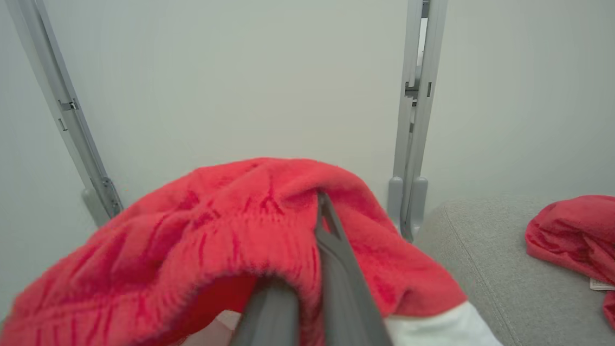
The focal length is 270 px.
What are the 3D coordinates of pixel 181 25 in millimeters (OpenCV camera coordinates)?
(-320, -373, 661)

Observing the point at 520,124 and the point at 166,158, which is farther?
the point at 166,158

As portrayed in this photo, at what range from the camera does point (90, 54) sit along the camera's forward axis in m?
0.71

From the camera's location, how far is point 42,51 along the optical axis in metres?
0.66

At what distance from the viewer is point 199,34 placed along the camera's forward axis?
66.6cm

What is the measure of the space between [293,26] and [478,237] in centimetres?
58.6

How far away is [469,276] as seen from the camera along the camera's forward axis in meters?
0.34

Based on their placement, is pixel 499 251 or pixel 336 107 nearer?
pixel 499 251

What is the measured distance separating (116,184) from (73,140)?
8.09 inches

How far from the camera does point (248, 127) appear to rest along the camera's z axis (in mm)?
758

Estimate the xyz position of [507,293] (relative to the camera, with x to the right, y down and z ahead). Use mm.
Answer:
(220, 133, 289)

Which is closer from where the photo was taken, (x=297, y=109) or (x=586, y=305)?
(x=586, y=305)

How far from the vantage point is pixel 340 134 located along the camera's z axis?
0.74m

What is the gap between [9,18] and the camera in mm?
559

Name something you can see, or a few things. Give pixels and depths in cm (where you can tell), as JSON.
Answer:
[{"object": "cloth", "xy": [215, 226]}, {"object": "seat", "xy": [497, 264], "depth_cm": 32.4}]

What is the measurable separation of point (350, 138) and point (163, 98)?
0.54 meters

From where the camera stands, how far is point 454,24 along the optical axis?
1.979 ft

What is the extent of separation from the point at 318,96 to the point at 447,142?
1.195 feet
